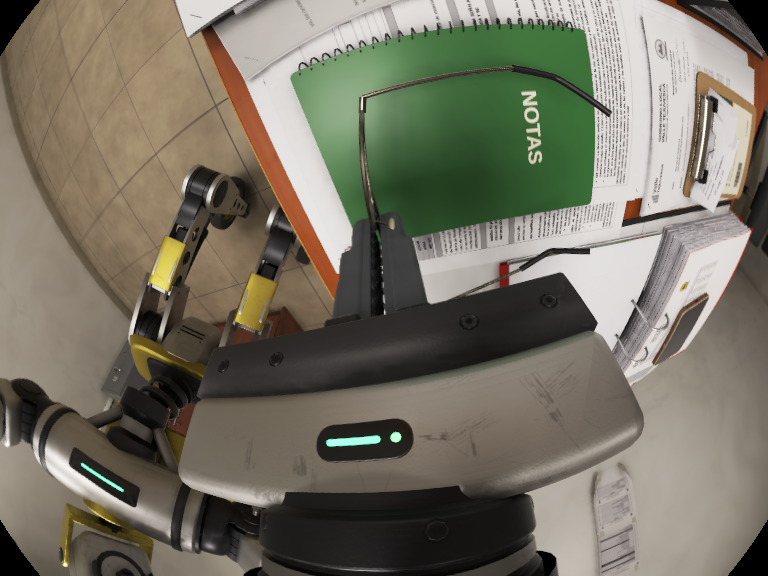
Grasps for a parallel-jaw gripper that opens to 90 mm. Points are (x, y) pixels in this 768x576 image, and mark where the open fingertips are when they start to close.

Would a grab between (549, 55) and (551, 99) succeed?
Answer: No

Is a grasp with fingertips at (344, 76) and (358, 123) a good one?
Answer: No

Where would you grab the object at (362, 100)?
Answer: [[472, 49], [476, 93]]

